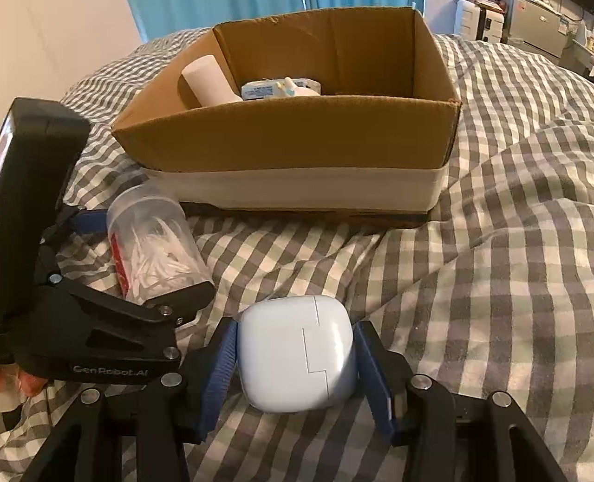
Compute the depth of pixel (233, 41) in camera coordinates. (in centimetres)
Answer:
26
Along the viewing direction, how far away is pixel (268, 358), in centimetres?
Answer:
10
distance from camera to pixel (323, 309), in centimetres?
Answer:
11
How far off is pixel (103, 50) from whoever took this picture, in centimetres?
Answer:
57
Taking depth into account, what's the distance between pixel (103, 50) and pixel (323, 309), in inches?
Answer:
38
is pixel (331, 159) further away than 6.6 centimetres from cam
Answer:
yes
